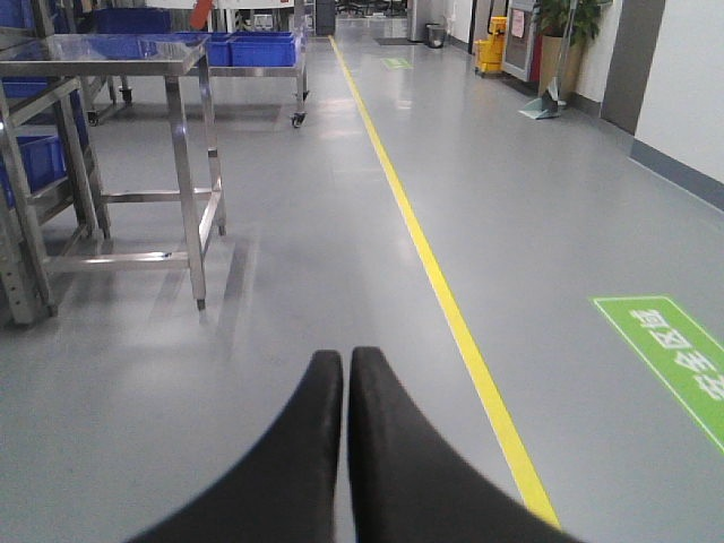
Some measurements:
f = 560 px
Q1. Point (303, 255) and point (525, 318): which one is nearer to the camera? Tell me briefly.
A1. Looks like point (525, 318).

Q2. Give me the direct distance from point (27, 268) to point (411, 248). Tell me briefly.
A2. About 4.3 feet.

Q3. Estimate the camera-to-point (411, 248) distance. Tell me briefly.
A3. Point (411, 248) sits about 7.3 feet away.

